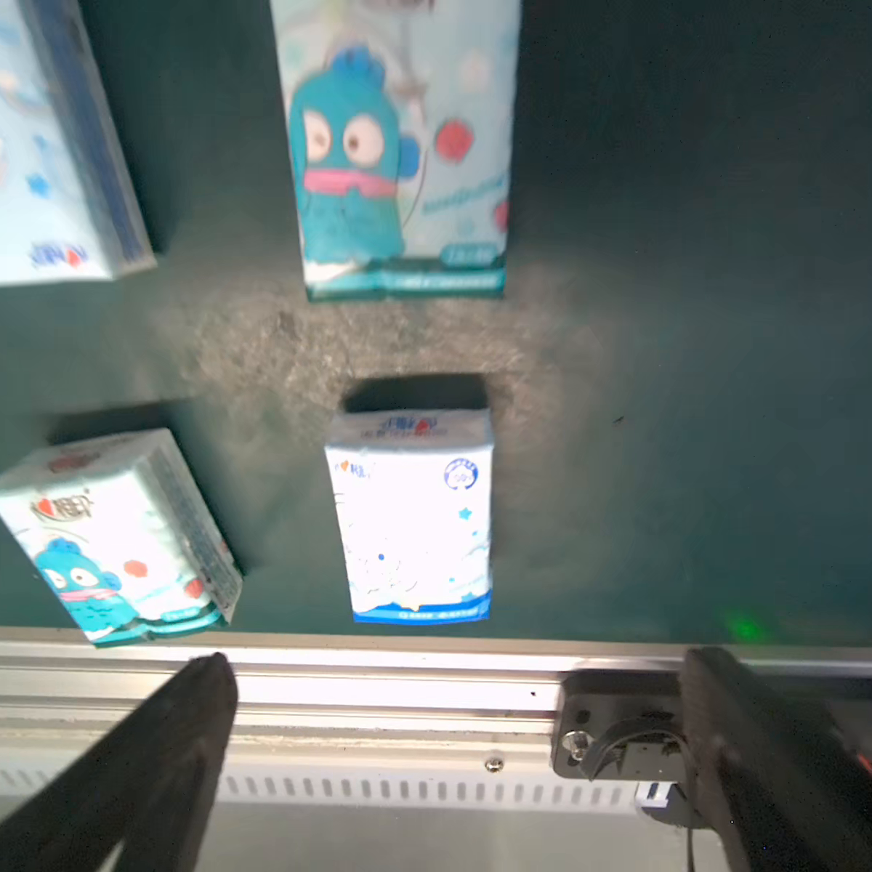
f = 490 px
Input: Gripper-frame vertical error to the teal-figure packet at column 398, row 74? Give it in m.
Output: 0.102 m up
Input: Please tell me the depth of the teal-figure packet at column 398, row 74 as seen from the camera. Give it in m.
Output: 0.108 m
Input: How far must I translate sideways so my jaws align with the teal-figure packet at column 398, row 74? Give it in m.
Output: 0.012 m left
